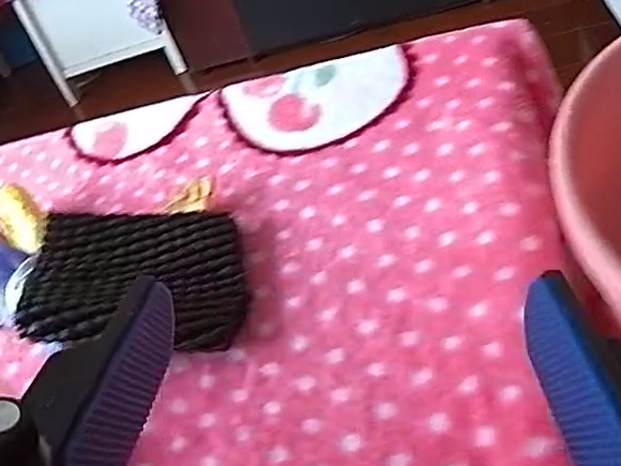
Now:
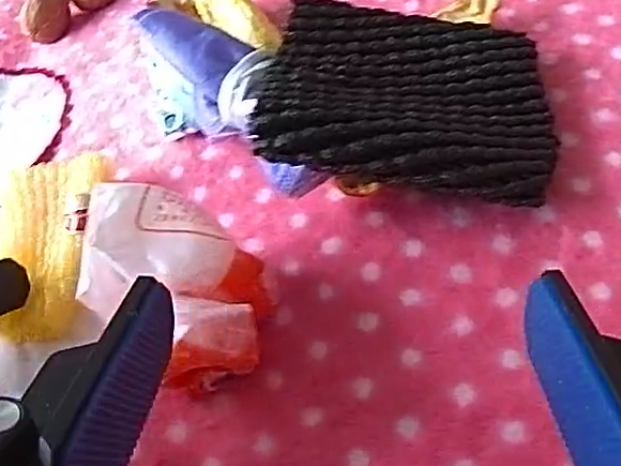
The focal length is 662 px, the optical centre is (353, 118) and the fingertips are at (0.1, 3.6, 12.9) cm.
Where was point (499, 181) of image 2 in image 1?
[193, 335]
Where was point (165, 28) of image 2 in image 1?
out of view
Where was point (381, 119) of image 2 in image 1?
[102, 302]
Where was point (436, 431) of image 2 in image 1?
out of view
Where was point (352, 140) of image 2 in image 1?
[79, 322]
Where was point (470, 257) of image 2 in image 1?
[185, 393]
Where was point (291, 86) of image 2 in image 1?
[41, 286]
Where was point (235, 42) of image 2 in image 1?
[16, 252]
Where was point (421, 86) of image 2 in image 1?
[138, 271]
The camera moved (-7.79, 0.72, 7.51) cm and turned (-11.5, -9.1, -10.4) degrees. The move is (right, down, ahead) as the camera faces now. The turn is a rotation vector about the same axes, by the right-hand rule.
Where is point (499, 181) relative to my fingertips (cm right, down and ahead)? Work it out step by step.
Match in image 1: (193, 335)
Lens distortion: too large to triangulate
Depth by eye ≈ 19.6 cm
Right of the camera = (x - centre x) * depth / focal length = (499 - 353) * 19.6 / 662 = 4.3 cm
Down from the camera = (y - centre y) * depth / focal length = (181 - 118) * 19.6 / 662 = 1.9 cm
Offset = (right, down, depth) - fingertips = (4.3, 1.9, 19.6) - (0.1, 3.6, 12.9) = (4.2, -1.7, 6.7) cm
Between the fingers? no
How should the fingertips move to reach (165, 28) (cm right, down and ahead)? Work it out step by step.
Match in image 1: out of view, so can't triangulate
Depth by eye ≈ 24.5 cm
Right of the camera ≈ -7.2 cm
Down from the camera ≈ -3.5 cm
Offset = (right, down, depth) - fingertips = (-7.2, -3.5, 24.5) - (0.1, 3.6, 12.9) = (-7.3, -7.1, 11.6) cm
Between the fingers? no
